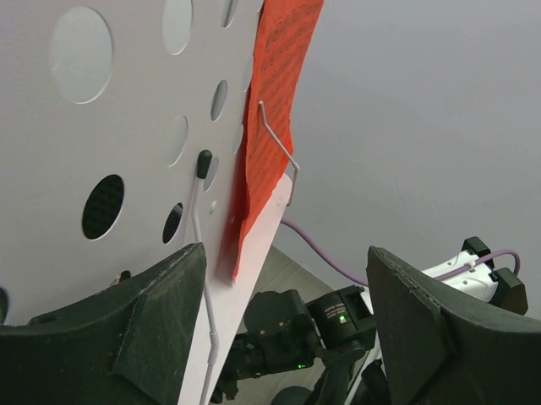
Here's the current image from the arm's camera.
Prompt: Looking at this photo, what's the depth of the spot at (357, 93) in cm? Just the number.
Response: 83

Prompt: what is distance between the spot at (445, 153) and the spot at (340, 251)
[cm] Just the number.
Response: 38

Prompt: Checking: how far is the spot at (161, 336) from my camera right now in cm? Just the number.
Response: 10

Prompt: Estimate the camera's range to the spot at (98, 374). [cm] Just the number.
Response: 7

